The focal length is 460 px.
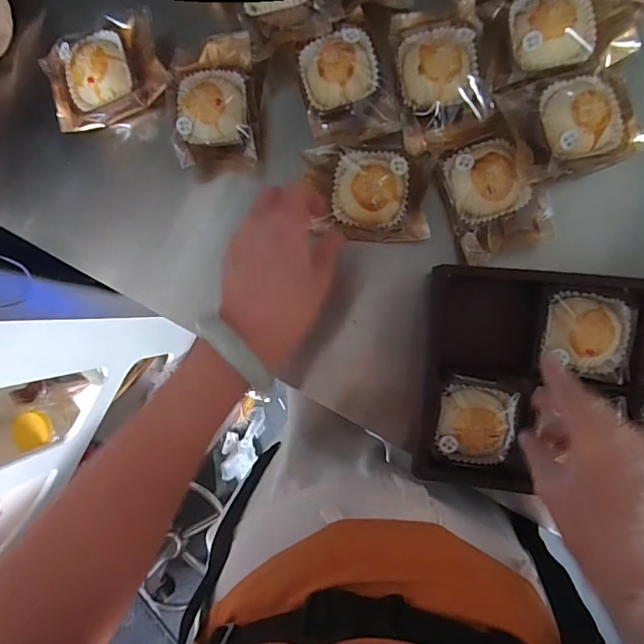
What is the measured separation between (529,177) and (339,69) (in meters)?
0.187

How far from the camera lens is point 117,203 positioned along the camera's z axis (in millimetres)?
846

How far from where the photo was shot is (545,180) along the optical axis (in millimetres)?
394

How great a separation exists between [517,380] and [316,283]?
212 millimetres

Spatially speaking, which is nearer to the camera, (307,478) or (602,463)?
(602,463)

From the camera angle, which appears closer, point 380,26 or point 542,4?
point 542,4

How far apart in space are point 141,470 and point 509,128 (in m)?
0.374

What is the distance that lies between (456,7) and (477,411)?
0.354m

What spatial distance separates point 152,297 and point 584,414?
0.835 meters

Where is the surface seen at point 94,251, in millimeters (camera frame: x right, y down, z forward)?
(-409, -127, 832)

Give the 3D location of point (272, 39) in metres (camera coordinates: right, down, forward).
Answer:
(-0.046, -0.261, 0.427)

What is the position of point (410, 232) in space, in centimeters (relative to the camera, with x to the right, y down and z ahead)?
(8.0, -8.1, 42.1)

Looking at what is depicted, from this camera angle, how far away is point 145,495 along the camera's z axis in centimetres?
25.1

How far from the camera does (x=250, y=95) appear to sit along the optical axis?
0.432 meters

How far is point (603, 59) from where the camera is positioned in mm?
406

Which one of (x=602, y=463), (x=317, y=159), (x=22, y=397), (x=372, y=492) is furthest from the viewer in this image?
(x=22, y=397)

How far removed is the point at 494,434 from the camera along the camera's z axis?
0.389m

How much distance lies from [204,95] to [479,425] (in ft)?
1.237

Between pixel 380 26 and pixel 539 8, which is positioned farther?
pixel 380 26

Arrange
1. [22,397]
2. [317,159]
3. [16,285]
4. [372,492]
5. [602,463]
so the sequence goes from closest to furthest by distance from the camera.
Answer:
[602,463], [372,492], [317,159], [16,285], [22,397]

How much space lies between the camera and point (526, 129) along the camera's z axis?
0.391 m

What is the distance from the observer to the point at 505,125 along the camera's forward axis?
387 mm

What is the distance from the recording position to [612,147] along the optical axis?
388mm
